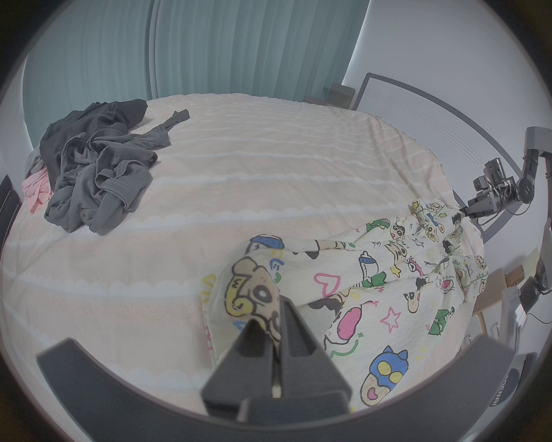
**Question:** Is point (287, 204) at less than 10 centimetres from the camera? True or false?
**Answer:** false

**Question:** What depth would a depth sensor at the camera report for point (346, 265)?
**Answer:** 11.5 centimetres

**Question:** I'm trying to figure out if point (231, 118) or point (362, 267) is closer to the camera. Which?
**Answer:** point (362, 267)

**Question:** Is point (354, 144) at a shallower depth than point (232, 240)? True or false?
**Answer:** false

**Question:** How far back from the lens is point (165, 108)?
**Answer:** 44.9 centimetres

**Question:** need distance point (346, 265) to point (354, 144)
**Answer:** 51.8 centimetres

